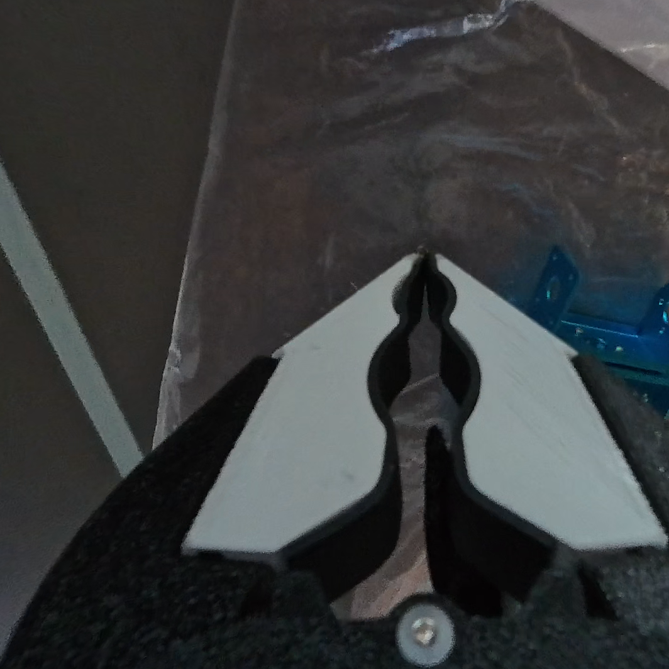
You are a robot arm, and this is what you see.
Depth reading at point (x=143, y=356)?

7.5 in

I'd like to know the distance between the brackets at (x=621, y=327) and point (x=22, y=343).

8.0 in

How far into the scene is the bag at (x=383, y=34), counting from the camera?

5.0 in

Please estimate how far point (x=357, y=121) lies from the bag at (x=383, y=34).

0.9 in

Say the depth of point (x=357, y=121).

5.5 in

